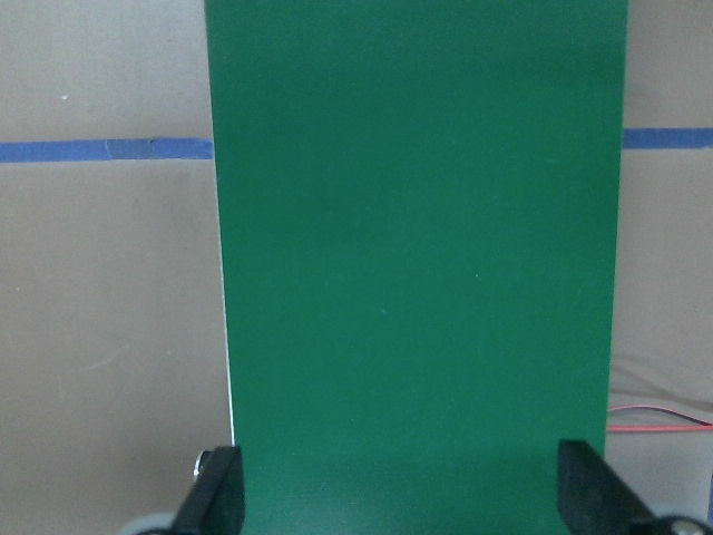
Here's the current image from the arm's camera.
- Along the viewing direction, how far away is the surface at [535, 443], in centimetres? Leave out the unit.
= 20.7
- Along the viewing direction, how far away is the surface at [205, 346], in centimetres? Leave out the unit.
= 27.6
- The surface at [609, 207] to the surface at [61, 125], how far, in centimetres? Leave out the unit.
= 25.5
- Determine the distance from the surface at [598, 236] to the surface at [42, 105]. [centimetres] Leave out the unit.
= 26.4
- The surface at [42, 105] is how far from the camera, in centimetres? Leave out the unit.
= 25.7
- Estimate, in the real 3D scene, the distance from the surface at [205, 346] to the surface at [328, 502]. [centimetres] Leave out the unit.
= 10.9
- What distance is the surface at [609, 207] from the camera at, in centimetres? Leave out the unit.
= 19.0
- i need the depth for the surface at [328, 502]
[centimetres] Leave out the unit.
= 21.3
